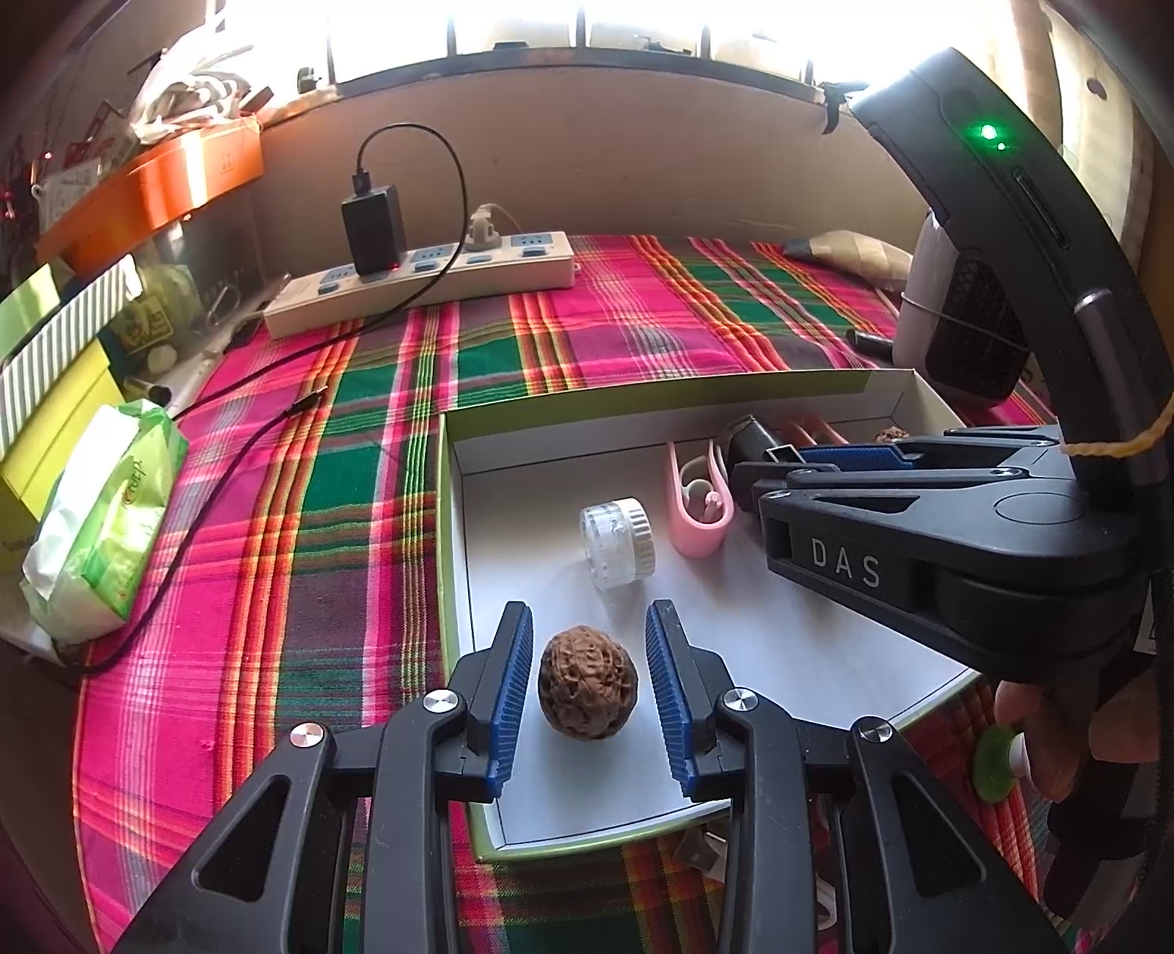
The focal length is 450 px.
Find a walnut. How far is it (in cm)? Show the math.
Position in the image: (585, 674)
Edges: (538, 682), (637, 682)
Size in pixels = 637 - 538 = 99 px
Real size: about 2.5 cm
Depth = focal length * real size / size in pixels = 450 * 2.5 / 99 = 11.4 cm
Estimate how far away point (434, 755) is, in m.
0.065
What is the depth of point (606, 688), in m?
0.105
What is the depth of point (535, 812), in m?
0.105
